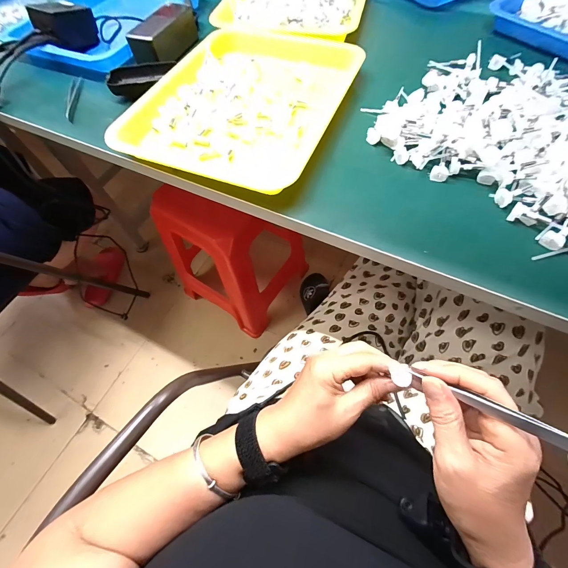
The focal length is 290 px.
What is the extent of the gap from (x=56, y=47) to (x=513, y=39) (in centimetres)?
78.2

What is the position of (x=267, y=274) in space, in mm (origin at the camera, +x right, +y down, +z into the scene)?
(-50, -29, 892)

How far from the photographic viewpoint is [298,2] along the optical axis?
0.507 m

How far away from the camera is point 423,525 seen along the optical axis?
249 mm

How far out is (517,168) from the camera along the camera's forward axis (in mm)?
323

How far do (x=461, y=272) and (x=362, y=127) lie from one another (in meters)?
0.237

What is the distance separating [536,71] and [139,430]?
0.725 meters

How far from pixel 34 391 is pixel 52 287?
36.0 centimetres

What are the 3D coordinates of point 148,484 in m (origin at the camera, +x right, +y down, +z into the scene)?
(-0.124, 0.184, 0.266)

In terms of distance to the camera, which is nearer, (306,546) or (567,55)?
(306,546)

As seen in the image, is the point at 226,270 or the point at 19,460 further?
the point at 19,460

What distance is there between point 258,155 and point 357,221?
6.06 inches

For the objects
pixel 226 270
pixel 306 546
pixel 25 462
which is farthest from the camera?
pixel 25 462

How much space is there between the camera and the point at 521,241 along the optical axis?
0.299 metres

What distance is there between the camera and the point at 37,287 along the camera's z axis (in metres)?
1.021

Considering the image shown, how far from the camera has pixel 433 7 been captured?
1.820ft

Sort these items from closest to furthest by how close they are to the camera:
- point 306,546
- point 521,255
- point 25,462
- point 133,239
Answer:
1. point 306,546
2. point 521,255
3. point 25,462
4. point 133,239

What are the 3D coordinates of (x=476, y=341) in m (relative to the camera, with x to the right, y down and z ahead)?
(0.269, 0.081, 0.407)

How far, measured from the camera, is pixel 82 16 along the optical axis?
52.8 cm

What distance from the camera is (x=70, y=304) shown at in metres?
1.189

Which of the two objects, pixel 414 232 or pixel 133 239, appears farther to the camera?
pixel 133 239

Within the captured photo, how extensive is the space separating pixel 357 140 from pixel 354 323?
0.271m

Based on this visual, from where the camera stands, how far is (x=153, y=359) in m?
1.034
